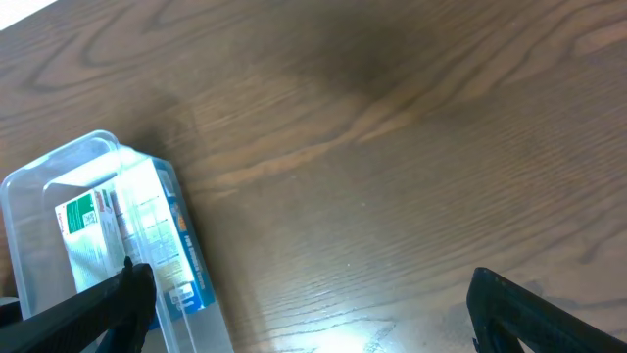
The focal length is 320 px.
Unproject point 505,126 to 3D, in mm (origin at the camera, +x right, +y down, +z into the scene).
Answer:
(190, -48, 309)

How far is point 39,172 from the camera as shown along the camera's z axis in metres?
0.302

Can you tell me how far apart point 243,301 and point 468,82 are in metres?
0.326

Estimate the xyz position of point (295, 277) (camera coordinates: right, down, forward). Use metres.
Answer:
(-0.016, 0.107, 0.332)

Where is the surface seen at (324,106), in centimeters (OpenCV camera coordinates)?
(1.5, -7.5, 34.6)

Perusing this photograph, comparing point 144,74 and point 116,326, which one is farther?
point 144,74

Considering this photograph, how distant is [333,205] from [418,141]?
0.356 feet

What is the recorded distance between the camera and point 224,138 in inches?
14.36

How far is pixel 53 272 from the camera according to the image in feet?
1.029

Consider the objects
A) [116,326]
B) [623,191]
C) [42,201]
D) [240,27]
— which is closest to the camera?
[116,326]

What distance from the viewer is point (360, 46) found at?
0.346 metres

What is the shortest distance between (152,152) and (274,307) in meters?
0.231

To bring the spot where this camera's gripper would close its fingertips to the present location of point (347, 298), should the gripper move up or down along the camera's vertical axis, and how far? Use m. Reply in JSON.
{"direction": "down", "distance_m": 0.089}

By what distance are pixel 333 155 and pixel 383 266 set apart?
0.123m

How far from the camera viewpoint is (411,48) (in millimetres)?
335

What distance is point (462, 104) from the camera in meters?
0.319

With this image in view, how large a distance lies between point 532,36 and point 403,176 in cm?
18.9

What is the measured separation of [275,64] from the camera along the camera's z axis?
36.3cm

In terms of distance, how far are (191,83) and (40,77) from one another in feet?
0.751

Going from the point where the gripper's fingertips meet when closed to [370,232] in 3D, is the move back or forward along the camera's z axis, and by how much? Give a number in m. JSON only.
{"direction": "forward", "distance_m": 0.228}

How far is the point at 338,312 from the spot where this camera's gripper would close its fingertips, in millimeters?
249

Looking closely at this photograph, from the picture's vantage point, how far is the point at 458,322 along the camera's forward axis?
0.298 metres

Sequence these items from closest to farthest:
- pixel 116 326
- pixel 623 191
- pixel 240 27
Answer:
pixel 116 326 < pixel 623 191 < pixel 240 27

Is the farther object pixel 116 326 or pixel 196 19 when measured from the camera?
pixel 196 19

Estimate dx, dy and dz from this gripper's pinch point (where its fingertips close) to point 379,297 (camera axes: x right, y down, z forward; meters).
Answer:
(0.069, 0.086, 0.219)

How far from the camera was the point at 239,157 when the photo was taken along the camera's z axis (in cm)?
35.9

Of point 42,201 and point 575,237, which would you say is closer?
point 575,237
